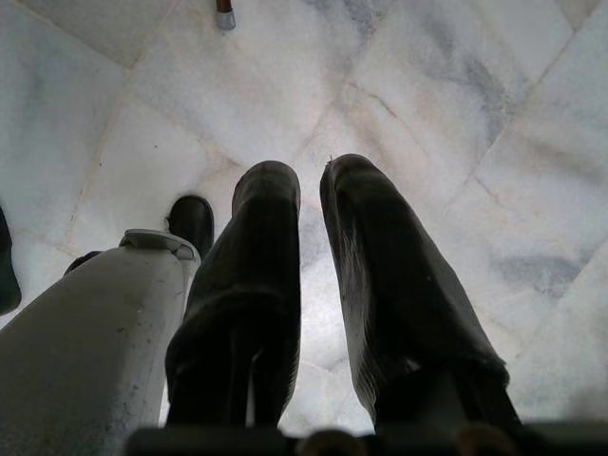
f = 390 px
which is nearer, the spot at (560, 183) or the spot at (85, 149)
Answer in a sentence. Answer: Comparing the spot at (560, 183) with the spot at (85, 149), the nearer to the camera is the spot at (85, 149).
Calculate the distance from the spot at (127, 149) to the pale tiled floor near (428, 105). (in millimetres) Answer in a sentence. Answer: The real-world distance between the spot at (127, 149) and the pale tiled floor near (428, 105) is approximately 514 mm.
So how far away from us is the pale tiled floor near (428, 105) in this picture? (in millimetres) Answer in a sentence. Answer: Looking through the camera, the pale tiled floor near (428, 105) is about 683 mm away.
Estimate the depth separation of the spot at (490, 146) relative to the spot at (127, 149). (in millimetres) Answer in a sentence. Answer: Taking the spot at (127, 149) as the reference, the spot at (490, 146) is farther away by 98 mm.
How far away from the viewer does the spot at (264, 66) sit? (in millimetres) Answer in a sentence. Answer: In camera coordinates, the spot at (264, 66) has a depth of 637 mm.
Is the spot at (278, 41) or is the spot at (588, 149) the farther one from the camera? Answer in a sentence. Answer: From the camera's viewpoint, the farther of the spot at (278, 41) and the spot at (588, 149) is the spot at (588, 149).
